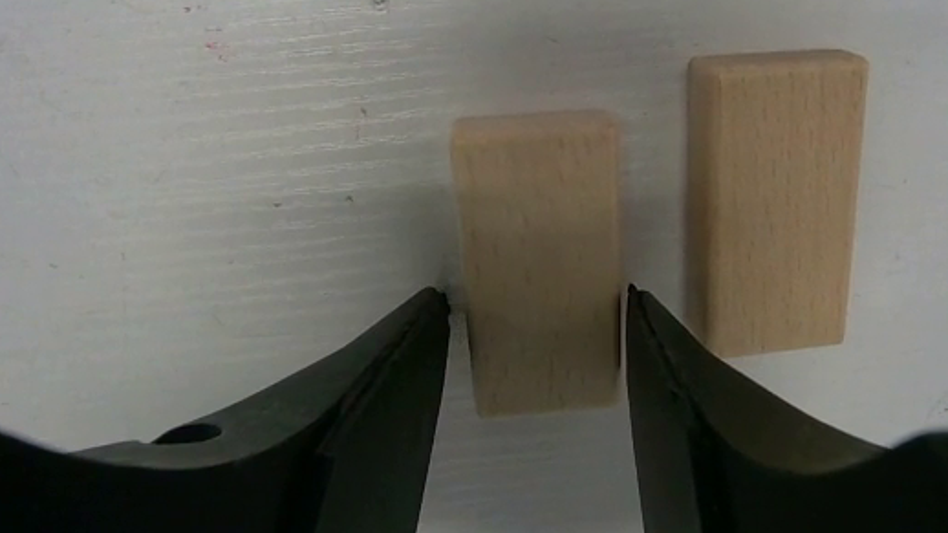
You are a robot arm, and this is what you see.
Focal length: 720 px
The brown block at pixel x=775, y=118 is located 61 millimeters from the end effector's fingertips.
